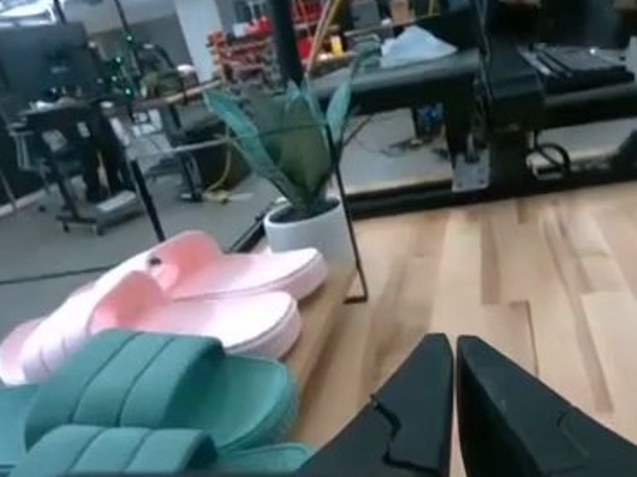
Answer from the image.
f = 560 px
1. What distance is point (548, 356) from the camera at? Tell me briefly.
Looking through the camera, point (548, 356) is about 34.4 cm away.
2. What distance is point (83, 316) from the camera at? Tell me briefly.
Looking through the camera, point (83, 316) is about 44.1 cm away.
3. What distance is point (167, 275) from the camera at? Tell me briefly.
Looking through the camera, point (167, 275) is about 53.9 cm away.
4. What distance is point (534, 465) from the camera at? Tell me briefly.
Looking through the camera, point (534, 465) is about 5.7 cm away.
